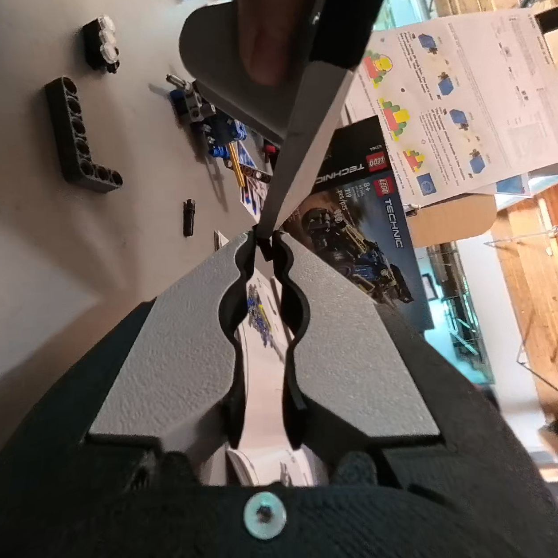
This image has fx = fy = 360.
The loose black pin at (189, 216) — depth? In centimetres, please. Tell me briefly.
20 cm.
How far off is the black L-shaped beam at (78, 135) from point (133, 416)? In centimetres, please. Tell me briefly.
Best guess: 11 cm.
Quick one: depth of the black L-shaped beam at (78, 135)? In centimetres, please. Tell me briefly.
The camera is 13 cm from the black L-shaped beam at (78, 135).
Relative to point (133, 416), how far back does point (178, 207) sit? In centimetres, please. Tell me briefly.
It's 14 cm deeper.
closest to cam between point (140, 369) and point (399, 32)? Tell me briefly.
Point (140, 369) is closest.
What distance is point (131, 494) from the camera at? In centimetres, please. Tell me briefly.
Close to 5 cm.
How far is point (551, 201) beyond point (58, 401) as seen from the camera? In centimetres, please. Tell me briefly.
477 cm, approximately.
